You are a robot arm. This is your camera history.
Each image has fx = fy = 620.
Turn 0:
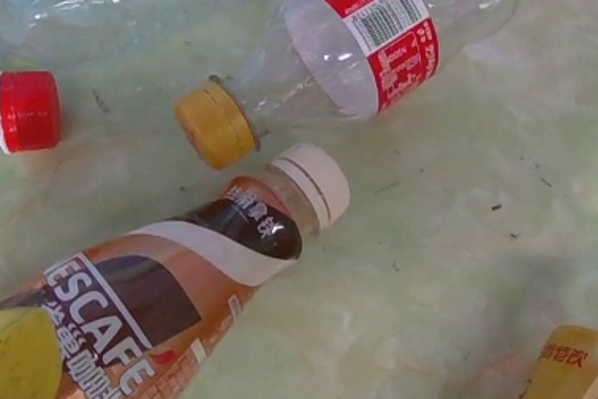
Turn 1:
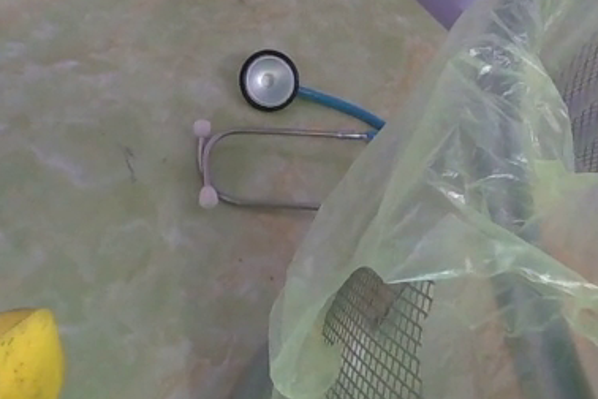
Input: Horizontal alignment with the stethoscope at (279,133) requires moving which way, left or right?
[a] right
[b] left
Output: b
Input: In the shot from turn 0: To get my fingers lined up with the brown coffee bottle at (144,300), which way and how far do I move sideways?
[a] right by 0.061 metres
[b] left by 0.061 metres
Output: b
